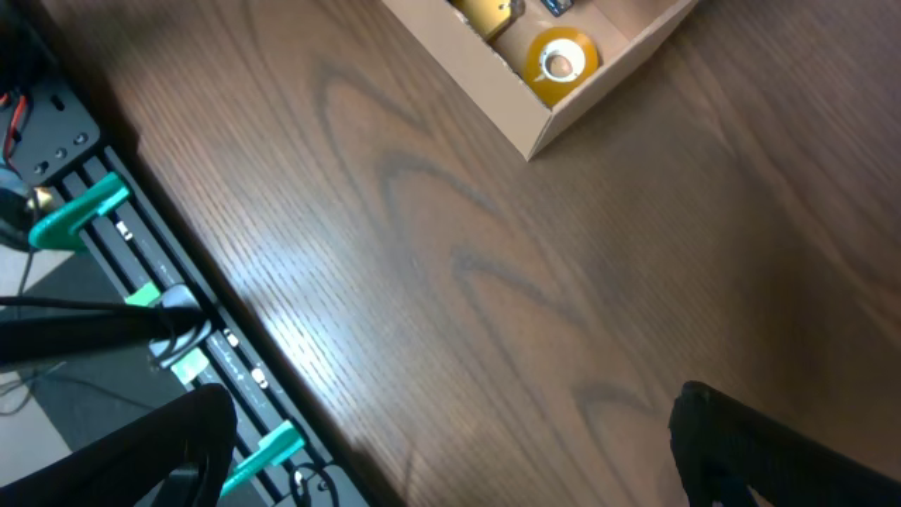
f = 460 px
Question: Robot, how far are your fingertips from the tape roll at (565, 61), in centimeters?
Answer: 33.4

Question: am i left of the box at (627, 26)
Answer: Yes

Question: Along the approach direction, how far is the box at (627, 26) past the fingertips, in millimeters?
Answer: 343

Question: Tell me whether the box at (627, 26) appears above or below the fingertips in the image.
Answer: Above

